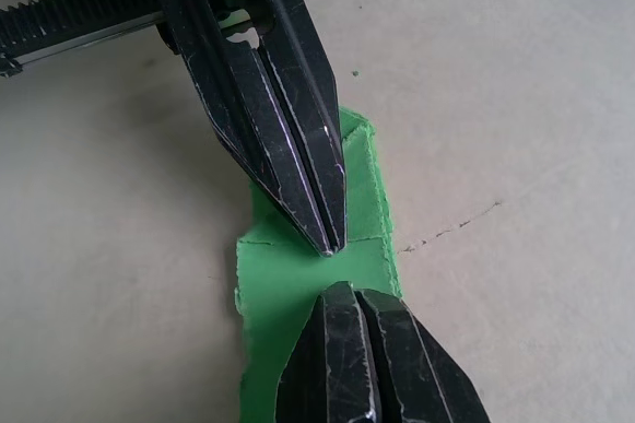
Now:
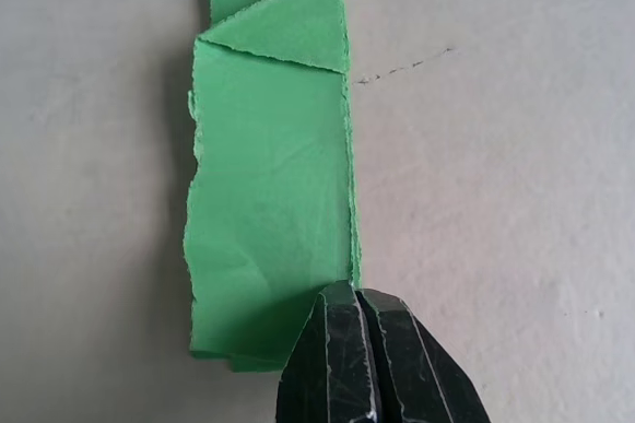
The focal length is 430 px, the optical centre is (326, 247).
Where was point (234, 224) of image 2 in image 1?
hidden
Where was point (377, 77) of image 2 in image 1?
[423, 242]
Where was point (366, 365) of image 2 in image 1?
on the gripper
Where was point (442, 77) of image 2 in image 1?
[493, 233]
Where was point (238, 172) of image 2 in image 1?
hidden
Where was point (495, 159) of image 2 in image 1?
[570, 317]
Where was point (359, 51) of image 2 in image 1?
[401, 218]
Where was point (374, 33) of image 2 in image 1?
[415, 197]
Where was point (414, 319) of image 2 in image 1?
on the gripper
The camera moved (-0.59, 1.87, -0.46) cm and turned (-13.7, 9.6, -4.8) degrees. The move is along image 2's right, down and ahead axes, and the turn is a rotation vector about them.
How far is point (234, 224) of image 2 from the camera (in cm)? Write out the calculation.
Same point in image 1: hidden, so can't triangulate
Depth by eye ≈ 10.1 cm
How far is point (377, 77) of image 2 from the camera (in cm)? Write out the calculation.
Same point in image 1: (423, 242)
Lens distortion: small
Corrected for the turn = (423, 242) rotated by (13.7, -9.6, 4.8) degrees = (355, 143)
Shift in y = 143 − 77 = 66 px
Pixels from centre = 143 − 247 = -104 px
Depth = (focal length × move down − pixels from centre × move ahead) ÷ shift = (430 × 1.87 − (-104) × (-0.46)) ÷ 66 = (804.1 − 47.84) ÷ 66 = 756.26 ÷ 66 = 11.5 cm
